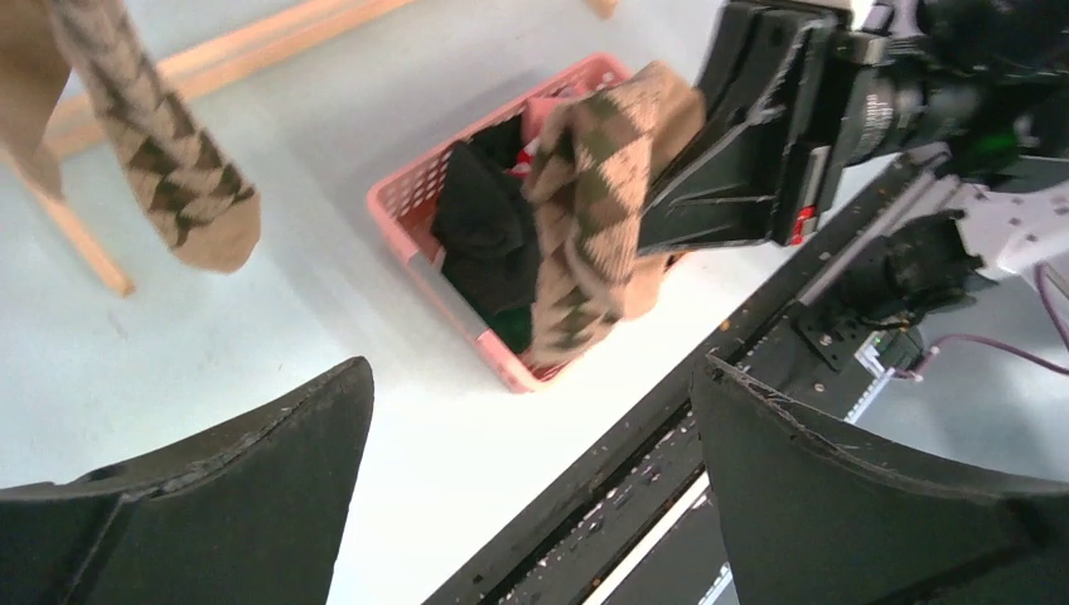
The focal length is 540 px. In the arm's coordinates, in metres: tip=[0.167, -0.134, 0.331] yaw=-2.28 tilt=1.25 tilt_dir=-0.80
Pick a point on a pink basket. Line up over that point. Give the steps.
Pink basket: pixel (402, 195)
Spot straight below the gripper: (436, 459)
Gap right in the picture: about -0.045 m
Gap up in the picture: about 0.211 m
Picture right, in the arm's axes = (cos(yaw), sin(yaw)) = (cos(-2.28), sin(-2.28)) = (-0.651, -0.759)
Picture up, in the arm's axes = (-sin(yaw), cos(yaw)) = (0.759, -0.651)
Move = gap right * picture right + gap up * picture up = -0.045 * (-0.651, -0.759) + 0.211 * (0.759, -0.651) = (0.189, -0.103) m
Target = tip + move = (0.167, -0.134) + (0.189, -0.103) = (0.356, -0.237) m
Distance to move = sqrt(0.189^2 + (-0.103)^2) = 0.215 m
Lined up before the move (within 0.02 m)? 0.215 >= 0.02, so no
